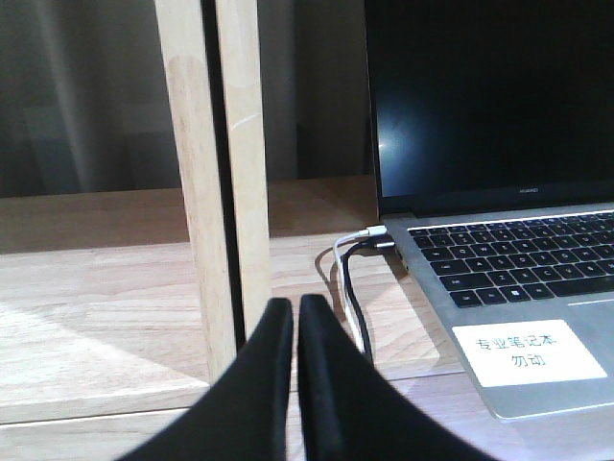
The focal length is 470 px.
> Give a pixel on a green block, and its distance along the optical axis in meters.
No green block visible
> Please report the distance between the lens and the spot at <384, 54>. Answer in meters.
About 0.44 meters
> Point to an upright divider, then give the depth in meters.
<217, 182>, 0.23 meters
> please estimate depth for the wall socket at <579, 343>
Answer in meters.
No wall socket in this image
